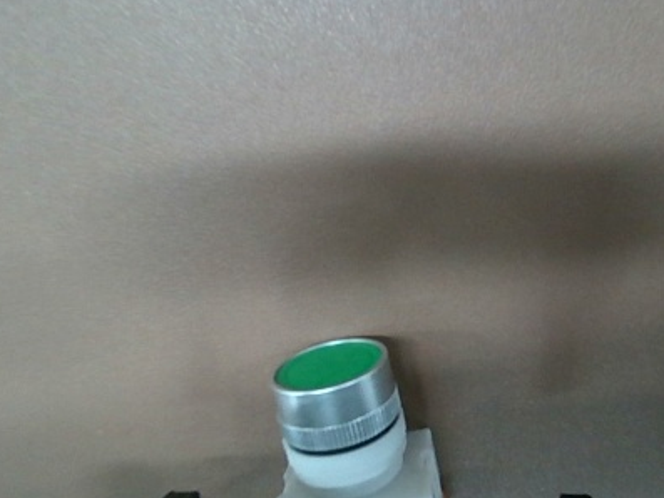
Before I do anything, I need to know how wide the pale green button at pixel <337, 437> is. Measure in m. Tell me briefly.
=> In reality, the pale green button at pixel <337, 437> is 0.027 m wide.
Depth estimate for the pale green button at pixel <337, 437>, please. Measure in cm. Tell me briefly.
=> The depth of the pale green button at pixel <337, 437> is 14.2 cm.
